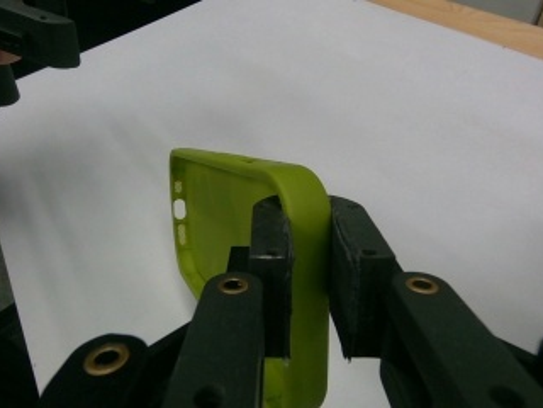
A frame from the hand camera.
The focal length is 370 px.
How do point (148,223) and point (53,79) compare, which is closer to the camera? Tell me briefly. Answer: Point (148,223).
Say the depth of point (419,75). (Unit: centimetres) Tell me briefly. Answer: 37.1 centimetres from the camera.
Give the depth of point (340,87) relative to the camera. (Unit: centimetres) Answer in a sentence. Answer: It's about 37.8 centimetres away.
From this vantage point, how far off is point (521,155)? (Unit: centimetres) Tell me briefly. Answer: Around 28.6 centimetres.
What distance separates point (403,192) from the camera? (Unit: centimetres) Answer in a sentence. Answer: It's roughly 28.0 centimetres from the lens.
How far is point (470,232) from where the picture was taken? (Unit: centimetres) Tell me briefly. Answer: 25.0 centimetres or so.
